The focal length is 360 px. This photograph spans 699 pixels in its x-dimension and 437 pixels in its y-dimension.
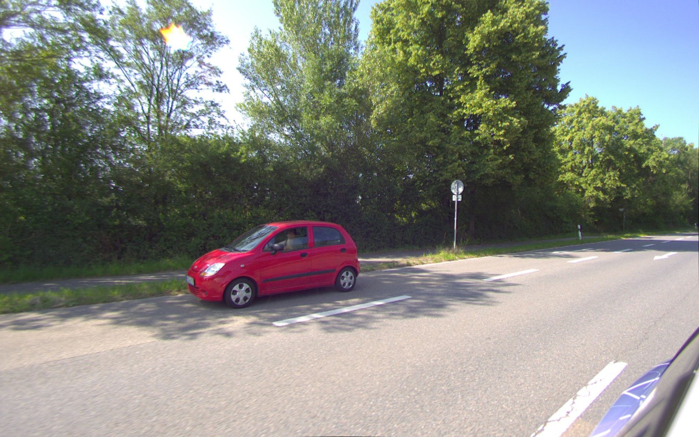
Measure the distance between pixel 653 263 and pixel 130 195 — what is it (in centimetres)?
1844

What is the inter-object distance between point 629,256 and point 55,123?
2272 centimetres

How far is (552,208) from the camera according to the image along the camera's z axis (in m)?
32.3

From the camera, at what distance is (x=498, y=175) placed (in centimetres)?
1921

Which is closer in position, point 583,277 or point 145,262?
point 583,277

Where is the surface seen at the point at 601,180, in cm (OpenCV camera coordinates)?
(2567, -326, 3614)

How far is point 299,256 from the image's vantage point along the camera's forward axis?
276 inches

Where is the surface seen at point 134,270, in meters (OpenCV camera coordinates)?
(-6.18, 1.59, 10.60)

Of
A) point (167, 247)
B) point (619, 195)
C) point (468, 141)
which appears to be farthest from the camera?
point (619, 195)

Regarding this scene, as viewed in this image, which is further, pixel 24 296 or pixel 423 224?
pixel 423 224

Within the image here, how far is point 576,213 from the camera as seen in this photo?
3714 cm

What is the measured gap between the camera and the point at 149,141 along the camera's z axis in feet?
42.8

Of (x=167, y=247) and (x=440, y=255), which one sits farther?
(x=440, y=255)

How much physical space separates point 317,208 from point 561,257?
33.6ft

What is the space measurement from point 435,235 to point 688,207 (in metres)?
71.0

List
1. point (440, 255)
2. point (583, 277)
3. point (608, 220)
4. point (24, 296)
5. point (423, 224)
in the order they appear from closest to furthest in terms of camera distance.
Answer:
point (24, 296)
point (583, 277)
point (440, 255)
point (423, 224)
point (608, 220)

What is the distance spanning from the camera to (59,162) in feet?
39.1

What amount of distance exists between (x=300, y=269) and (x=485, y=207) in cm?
1985

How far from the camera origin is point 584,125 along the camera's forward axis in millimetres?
38655

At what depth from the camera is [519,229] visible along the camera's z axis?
27.7 m

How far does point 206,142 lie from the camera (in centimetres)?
1425

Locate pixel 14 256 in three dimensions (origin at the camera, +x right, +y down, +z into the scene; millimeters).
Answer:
(-8775, 1069, 9601)

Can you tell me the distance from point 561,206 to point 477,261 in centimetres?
2316
